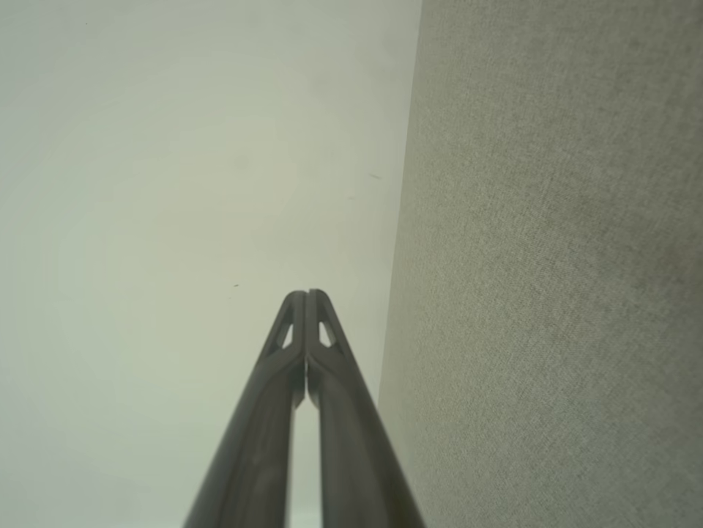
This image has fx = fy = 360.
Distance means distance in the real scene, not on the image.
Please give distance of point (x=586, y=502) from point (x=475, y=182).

18.2 centimeters.

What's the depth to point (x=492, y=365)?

22.9 centimeters.

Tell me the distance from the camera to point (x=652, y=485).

12.9 centimeters.

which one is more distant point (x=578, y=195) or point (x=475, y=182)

Point (x=475, y=182).

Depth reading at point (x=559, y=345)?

17.4 centimeters.

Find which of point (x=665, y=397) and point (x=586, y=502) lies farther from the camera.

Point (x=586, y=502).

